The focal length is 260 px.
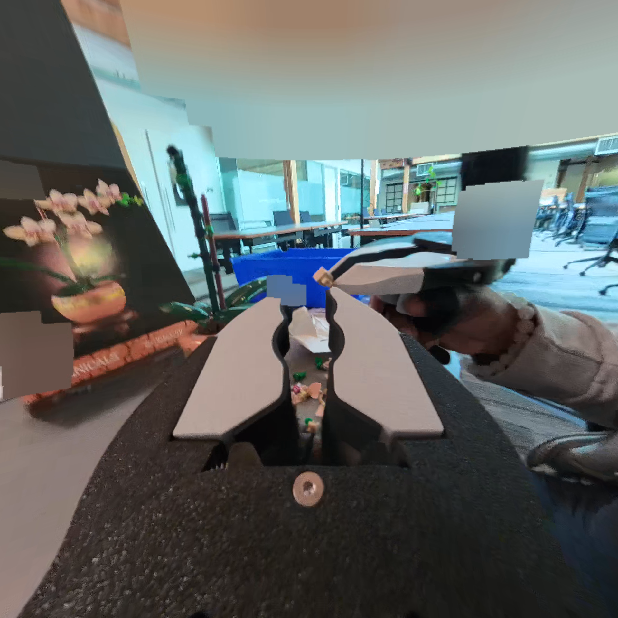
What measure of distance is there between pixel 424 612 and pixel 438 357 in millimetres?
225

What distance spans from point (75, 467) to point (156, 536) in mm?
245

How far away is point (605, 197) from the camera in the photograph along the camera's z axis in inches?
115.47

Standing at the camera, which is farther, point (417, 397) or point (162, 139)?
point (162, 139)

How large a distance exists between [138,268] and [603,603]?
1.692 feet

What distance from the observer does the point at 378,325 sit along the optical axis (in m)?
0.099

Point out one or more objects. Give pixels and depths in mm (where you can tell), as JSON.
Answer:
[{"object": "blue bin", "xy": [294, 267]}, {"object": "green stem", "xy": [203, 239], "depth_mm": 238}]

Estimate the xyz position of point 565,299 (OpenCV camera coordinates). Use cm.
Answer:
(235.1, -8.7, 238.1)

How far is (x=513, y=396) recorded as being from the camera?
4.228ft

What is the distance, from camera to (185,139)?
482.3 cm

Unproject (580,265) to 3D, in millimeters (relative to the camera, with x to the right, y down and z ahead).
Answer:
(3467, -554, 3315)

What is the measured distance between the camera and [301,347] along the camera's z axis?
379 millimetres

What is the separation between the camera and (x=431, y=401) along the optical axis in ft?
0.230

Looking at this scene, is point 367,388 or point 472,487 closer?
point 472,487

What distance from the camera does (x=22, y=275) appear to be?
0.842 ft

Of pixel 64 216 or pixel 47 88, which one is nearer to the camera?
pixel 64 216

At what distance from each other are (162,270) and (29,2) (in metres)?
0.415

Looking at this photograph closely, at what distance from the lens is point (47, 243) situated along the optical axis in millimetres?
278
